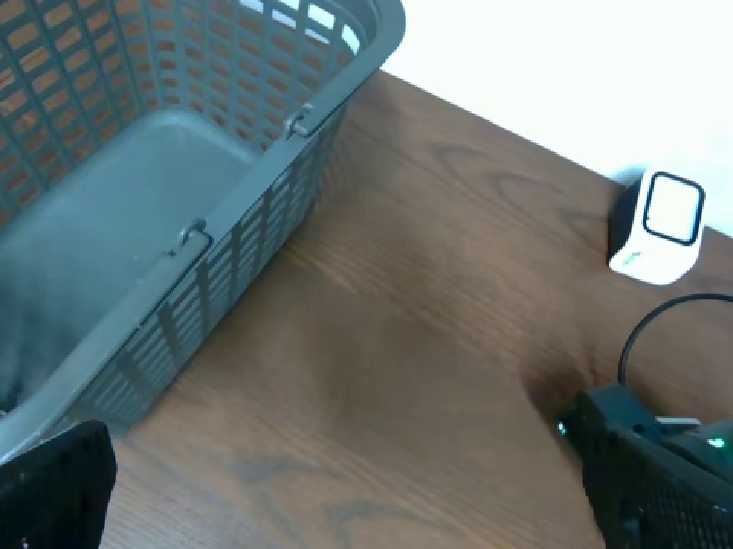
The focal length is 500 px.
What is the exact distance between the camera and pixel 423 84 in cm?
72.5

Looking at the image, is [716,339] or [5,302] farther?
[716,339]

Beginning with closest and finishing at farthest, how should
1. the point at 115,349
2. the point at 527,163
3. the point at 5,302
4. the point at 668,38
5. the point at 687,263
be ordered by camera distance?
the point at 115,349 < the point at 5,302 < the point at 668,38 < the point at 687,263 < the point at 527,163

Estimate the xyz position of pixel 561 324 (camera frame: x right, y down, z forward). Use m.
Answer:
(0.230, 0.059, 0.596)

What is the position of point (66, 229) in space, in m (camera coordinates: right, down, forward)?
(-0.308, -0.046, 0.493)

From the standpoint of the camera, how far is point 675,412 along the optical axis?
1.886ft

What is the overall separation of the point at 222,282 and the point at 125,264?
181 millimetres

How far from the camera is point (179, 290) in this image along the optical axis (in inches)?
11.23

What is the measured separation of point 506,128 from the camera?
2.380ft

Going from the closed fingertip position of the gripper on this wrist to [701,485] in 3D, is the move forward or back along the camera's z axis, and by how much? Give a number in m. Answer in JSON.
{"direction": "back", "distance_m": 0.027}

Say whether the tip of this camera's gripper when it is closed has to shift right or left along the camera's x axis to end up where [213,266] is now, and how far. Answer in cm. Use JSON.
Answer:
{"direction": "left", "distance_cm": 9.5}

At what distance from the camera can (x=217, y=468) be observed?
44.8 centimetres

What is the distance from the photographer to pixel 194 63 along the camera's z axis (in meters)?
0.514

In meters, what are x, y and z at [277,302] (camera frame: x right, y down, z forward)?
(-0.097, 0.031, 0.534)

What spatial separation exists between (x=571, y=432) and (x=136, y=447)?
1.257ft

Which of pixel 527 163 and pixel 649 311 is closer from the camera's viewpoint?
pixel 649 311

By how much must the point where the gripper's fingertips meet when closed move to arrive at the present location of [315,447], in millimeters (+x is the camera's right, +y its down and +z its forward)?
(-45, 134, 381)

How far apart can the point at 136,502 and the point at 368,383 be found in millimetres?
239

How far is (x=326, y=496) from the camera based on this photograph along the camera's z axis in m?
0.459

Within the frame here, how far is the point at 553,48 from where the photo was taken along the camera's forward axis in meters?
0.609

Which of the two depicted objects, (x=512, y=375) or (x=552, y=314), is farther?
(x=552, y=314)

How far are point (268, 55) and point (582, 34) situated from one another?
0.372 meters

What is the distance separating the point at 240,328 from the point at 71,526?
43.8cm

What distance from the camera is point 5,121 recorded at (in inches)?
16.26

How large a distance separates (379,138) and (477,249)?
0.200 metres

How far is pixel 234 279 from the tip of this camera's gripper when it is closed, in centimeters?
32.8

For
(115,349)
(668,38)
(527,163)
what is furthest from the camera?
(527,163)
